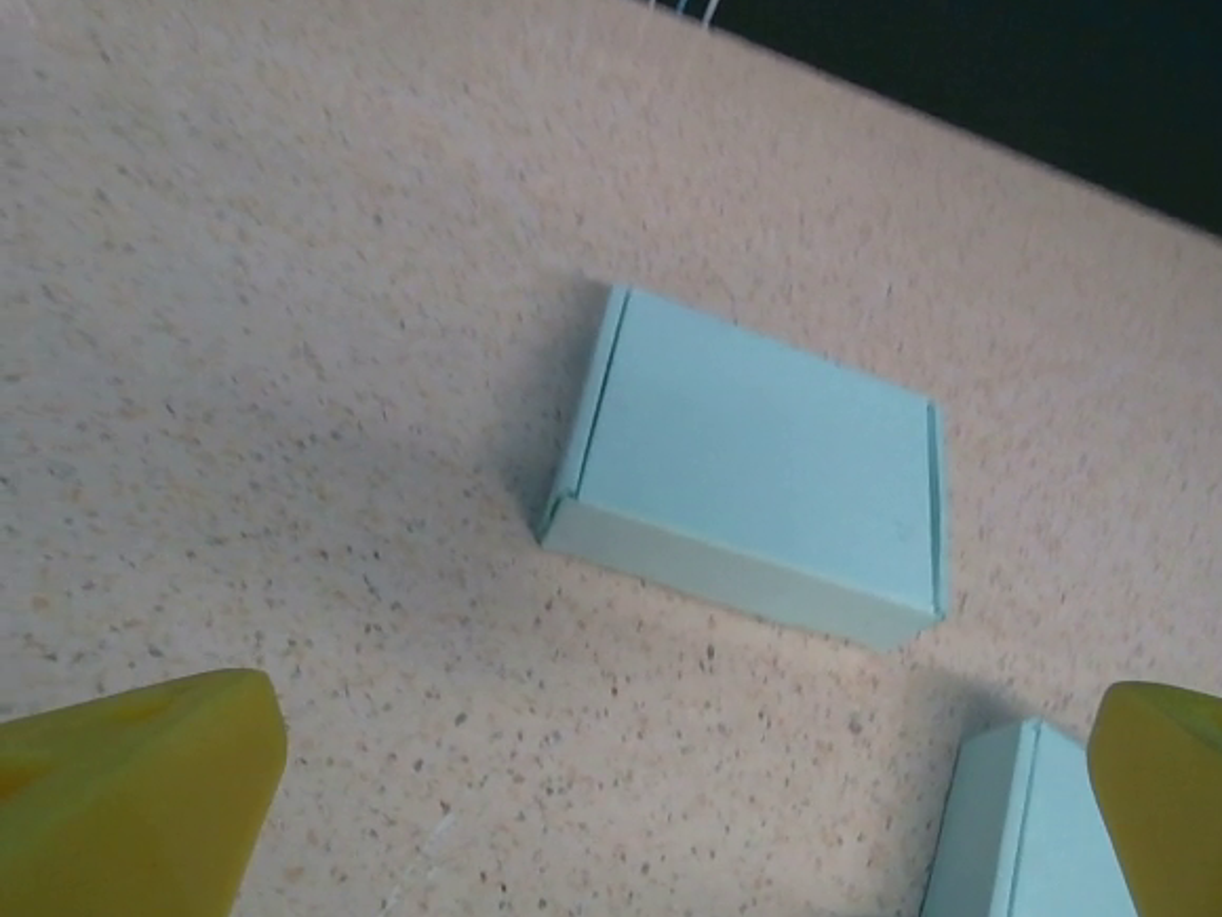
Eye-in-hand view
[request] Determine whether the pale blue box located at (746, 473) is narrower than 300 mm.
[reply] yes
